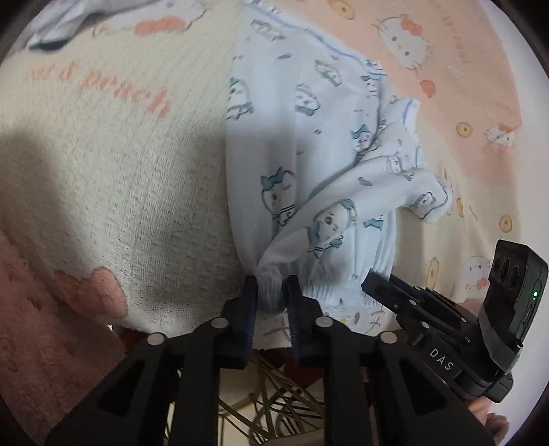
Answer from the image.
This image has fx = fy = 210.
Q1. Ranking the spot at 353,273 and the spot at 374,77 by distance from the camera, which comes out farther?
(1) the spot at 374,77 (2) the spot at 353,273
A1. (1)

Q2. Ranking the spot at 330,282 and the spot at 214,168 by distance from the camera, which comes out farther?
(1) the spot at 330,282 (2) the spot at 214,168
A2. (1)

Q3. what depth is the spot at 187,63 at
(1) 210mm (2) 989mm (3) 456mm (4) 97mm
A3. (4)

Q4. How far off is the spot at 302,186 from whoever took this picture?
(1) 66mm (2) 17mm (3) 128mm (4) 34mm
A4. (3)

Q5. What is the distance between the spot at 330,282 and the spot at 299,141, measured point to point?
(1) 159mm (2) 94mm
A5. (2)

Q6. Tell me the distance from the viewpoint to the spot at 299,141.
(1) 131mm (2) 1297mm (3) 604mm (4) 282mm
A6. (1)

